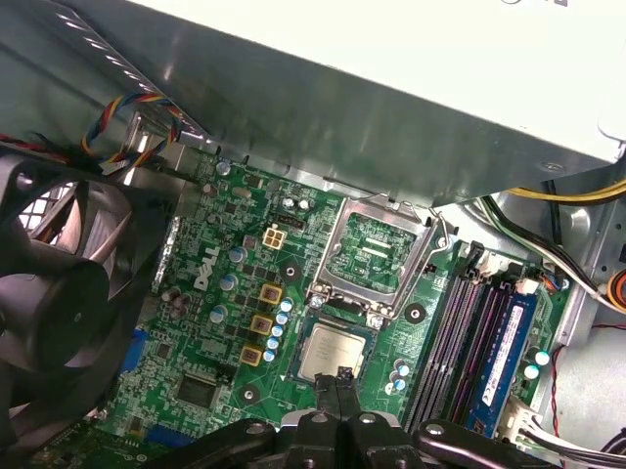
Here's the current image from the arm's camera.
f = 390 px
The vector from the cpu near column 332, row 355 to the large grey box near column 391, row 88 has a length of 7 in.
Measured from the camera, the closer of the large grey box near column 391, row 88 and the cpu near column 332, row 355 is the large grey box.
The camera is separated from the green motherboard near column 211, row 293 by 9 in.
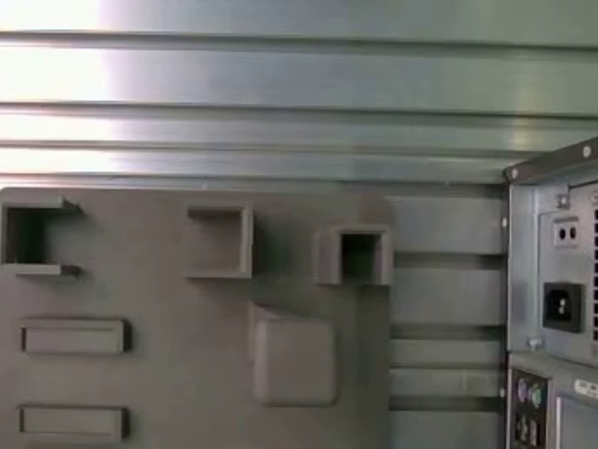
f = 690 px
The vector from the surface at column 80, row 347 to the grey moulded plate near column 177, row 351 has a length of 2 in.
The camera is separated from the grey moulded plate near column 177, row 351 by 14 in.
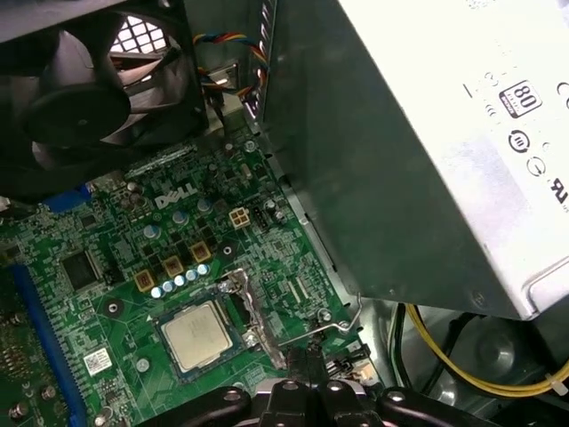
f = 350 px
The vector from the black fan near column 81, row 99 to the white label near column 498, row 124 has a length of 5 in.
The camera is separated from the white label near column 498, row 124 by 4 in.
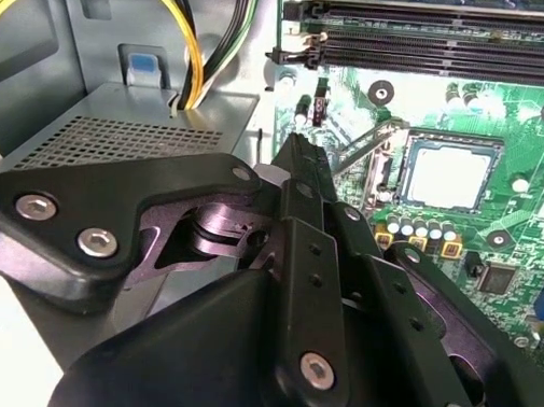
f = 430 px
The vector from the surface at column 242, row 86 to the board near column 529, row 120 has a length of 5 in.
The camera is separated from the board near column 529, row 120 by 7 in.
